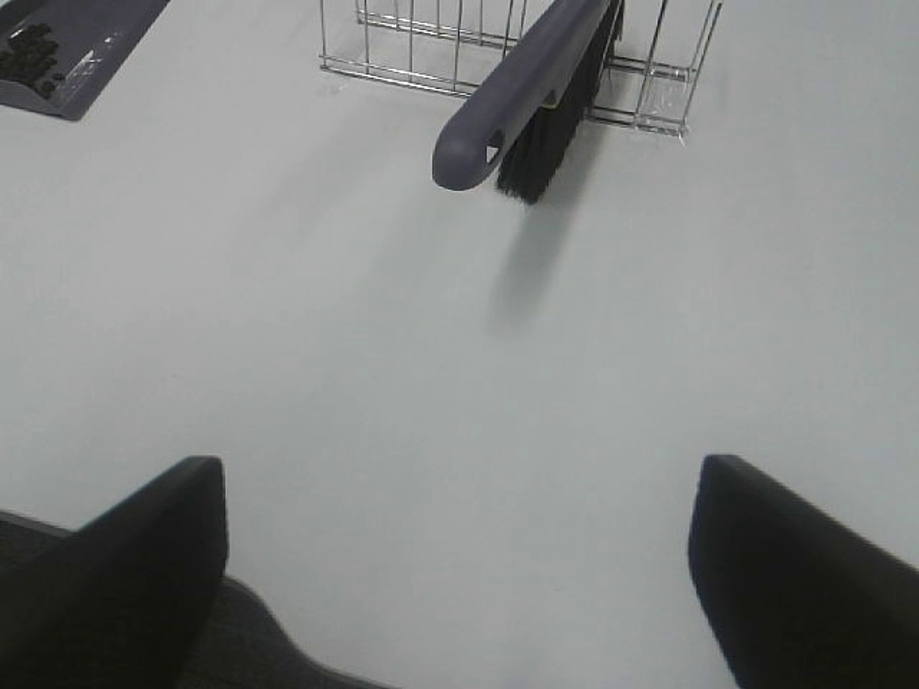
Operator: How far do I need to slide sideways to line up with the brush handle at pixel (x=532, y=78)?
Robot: That's 44 millimeters to the right.
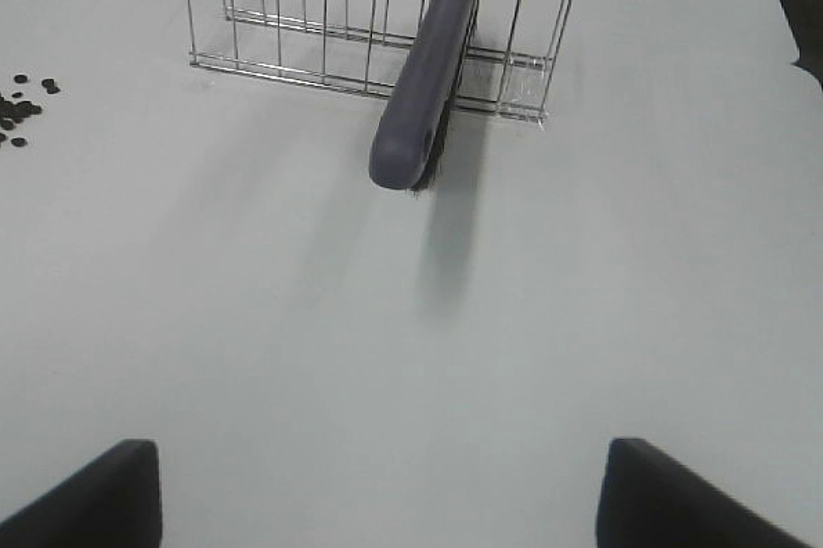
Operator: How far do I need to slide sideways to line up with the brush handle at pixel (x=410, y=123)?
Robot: That's 20 millimeters to the right.
